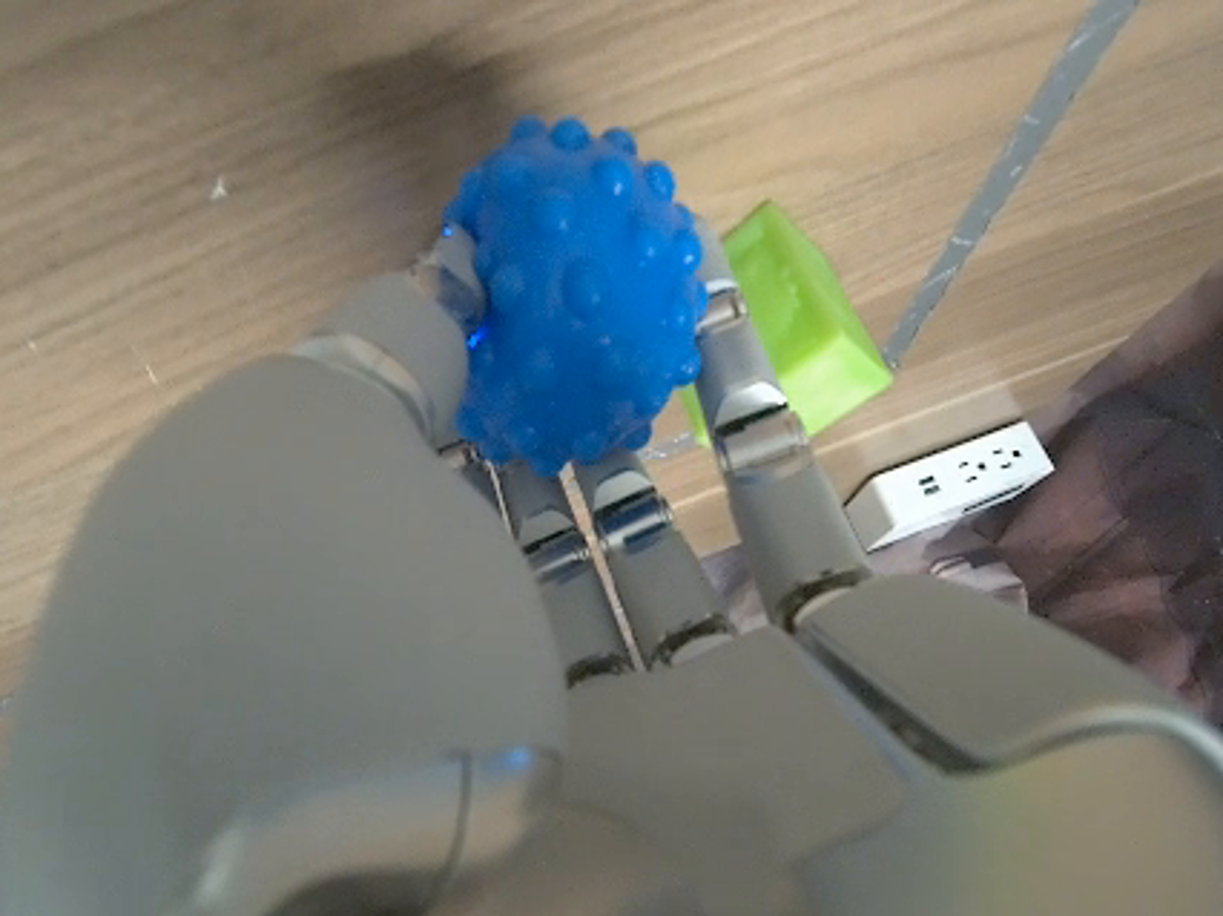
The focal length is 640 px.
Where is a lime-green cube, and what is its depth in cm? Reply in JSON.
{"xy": [833, 371], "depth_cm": 20.1}
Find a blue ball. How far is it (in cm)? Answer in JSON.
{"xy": [584, 239], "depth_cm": 10.9}
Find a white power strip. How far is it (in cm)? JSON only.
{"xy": [974, 475], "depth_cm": 52.2}
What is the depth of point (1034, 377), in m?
0.448
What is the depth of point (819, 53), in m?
0.163
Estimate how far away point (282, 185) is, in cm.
14.8
